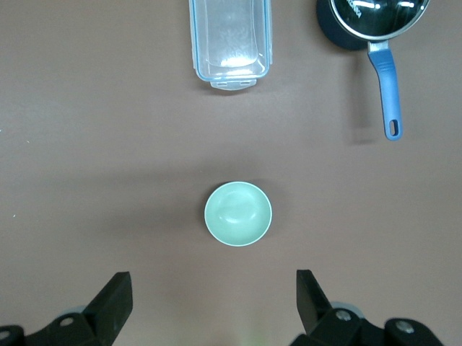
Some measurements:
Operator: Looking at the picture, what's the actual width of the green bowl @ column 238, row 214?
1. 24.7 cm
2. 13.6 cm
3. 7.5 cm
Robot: 2
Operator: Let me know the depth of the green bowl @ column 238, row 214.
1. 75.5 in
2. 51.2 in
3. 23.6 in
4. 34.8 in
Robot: 3
